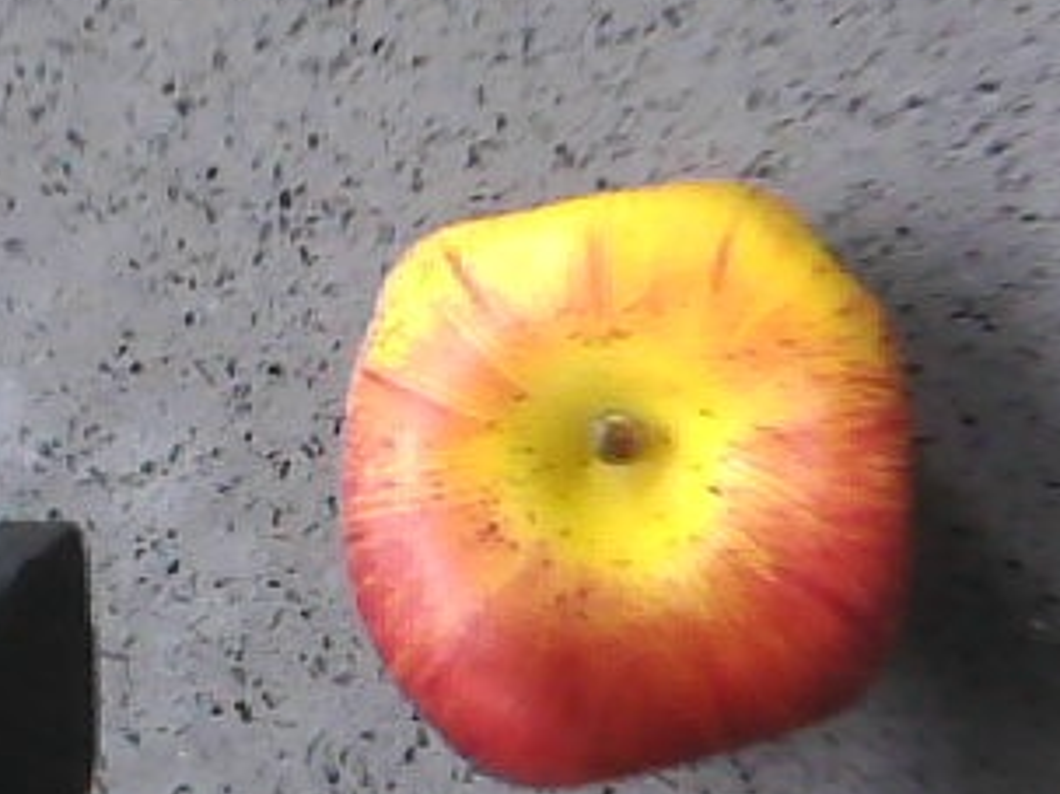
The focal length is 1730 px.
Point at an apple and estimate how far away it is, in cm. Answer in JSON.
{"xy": [624, 428], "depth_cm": 18.2}
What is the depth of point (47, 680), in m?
0.11
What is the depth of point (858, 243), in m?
0.25
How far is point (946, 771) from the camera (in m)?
0.23
